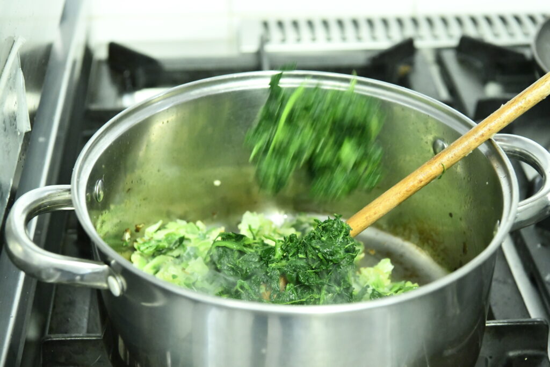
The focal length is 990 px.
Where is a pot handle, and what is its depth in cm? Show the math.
Location: (46, 258)
Endpoints: (14, 203), (114, 295)
Size in the image = √((114 - 14)² + (295 - 203)²) = 136 px
Actual size ≈ 8.4 cm
Depth = focal length × actual size / size in the image = 990 × 8.4 / 136 = 61.1 cm
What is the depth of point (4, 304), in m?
0.65
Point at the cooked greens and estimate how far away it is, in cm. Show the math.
Location: (265, 260)
Endpoints: (127, 243), (417, 284)
Size in the image = √((417 - 127)² + (284 - 243)²) = 293 px
Actual size ≈ 21.8 cm
Depth = focal length × actual size / size in the image = 990 × 21.8 / 293 = 73.7 cm
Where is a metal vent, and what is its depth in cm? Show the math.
Location: (395, 31)
Endpoints: (241, 38), (536, 27)
Size in the image = √((536 - 241)² + (38 - 27)²) = 295 px
Actual size ≈ 31.0 cm
Depth = focal length × actual size / size in the image = 990 × 31.0 / 295 = 104.0 cm
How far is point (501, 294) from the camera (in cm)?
75.5
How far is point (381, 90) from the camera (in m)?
0.78
